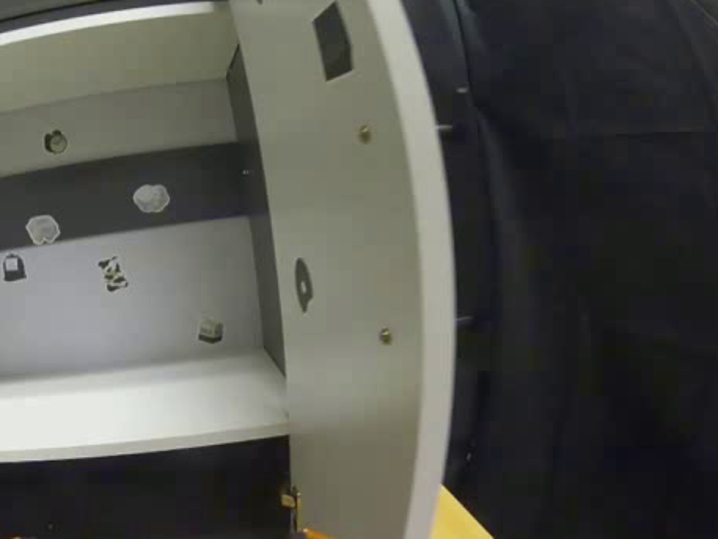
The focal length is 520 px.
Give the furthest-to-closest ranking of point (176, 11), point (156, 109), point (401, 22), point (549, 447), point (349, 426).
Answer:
point (549, 447) → point (156, 109) → point (176, 11) → point (349, 426) → point (401, 22)

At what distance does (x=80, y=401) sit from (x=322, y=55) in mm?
492

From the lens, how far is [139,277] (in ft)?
2.089

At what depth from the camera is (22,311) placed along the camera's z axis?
577 mm

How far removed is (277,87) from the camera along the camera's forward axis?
0.328 metres

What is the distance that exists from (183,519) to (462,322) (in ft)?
2.326

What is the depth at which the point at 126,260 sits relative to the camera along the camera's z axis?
2.065 ft

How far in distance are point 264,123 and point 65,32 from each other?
23.6cm

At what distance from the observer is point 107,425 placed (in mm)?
428

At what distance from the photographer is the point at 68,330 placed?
0.604m

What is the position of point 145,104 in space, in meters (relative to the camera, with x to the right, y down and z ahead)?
(-0.278, -0.273, 0.629)

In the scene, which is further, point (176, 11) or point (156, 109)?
point (156, 109)

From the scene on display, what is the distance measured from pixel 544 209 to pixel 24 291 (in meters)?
0.921

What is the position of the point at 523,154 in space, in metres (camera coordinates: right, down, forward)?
(0.349, -0.255, 0.952)

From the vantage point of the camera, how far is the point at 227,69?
24.55 inches

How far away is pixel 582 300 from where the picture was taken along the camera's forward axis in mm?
889

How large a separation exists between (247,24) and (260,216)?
0.288 metres

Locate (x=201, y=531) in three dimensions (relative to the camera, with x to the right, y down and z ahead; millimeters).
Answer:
(-168, 367, 519)

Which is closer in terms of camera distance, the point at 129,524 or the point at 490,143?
the point at 129,524

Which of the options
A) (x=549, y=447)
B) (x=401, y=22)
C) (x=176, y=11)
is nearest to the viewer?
(x=401, y=22)

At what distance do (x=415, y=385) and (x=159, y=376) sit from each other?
1.588 feet

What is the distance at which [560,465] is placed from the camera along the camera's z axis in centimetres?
89.8

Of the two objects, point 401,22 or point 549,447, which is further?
point 549,447
